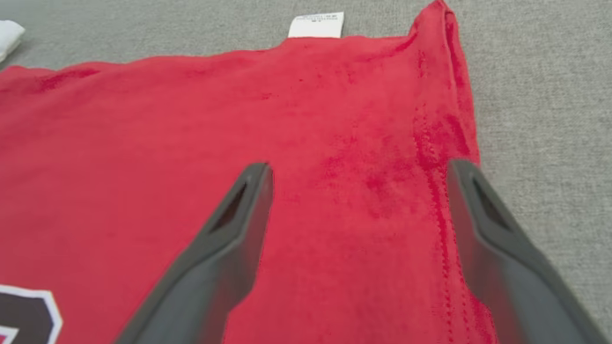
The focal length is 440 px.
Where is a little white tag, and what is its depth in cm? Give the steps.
Location: (317, 24)
Opposite edges: (291, 24), (342, 24)
Span in the image = 342 - 291 = 51 px
Real span ~ 2.8 cm
Depth = focal length * real span / span in the image = 440 * 2.8 / 51 = 24.2 cm
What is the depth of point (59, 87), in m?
0.221
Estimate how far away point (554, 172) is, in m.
0.153
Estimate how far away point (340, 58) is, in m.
0.204
